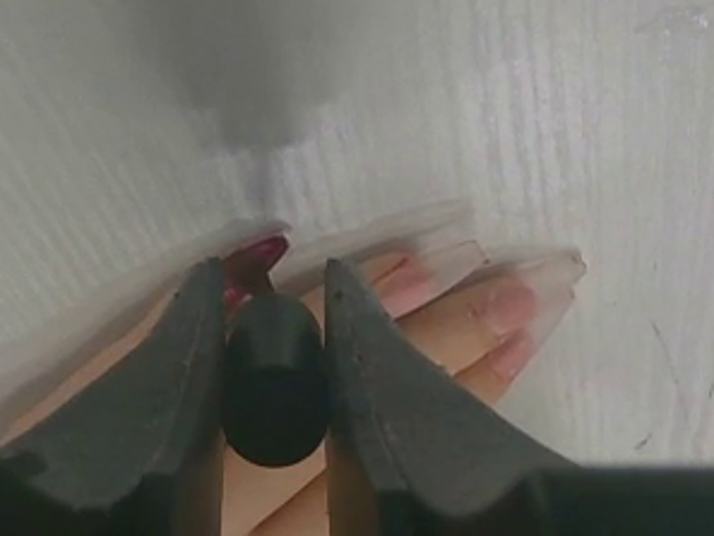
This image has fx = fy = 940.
<question>Compute the norm of the vector from the point at (520, 130) to the point at (272, 116). In centimeters, please. A rough figure will do. Leave out the unit.</question>
<answer>4</answer>
<question>Tell me how far into the scene the point at (412, 248) sits, measured from the camera. In centimeters, please. A rough figure will do. Leave out the unit.</question>
<answer>18</answer>
<question>If you measured from the camera, how much farther would the point at (167, 99) be than the point at (275, 328) in centimeters? A rough figure will do. Leave out the unit.</question>
<answer>2</answer>
<question>The point at (659, 414) or the point at (258, 68), farther from camera?</question>
<answer>point at (659, 414)</answer>
<question>Depth of the point at (520, 130) from the viewer in centimeters? A rough figure will do. Leave out the unit.</question>
<answer>16</answer>
<question>depth of the point at (272, 116)
In centimeters, please. A rough figure will do. Leave out the unit.</question>
<answer>16</answer>
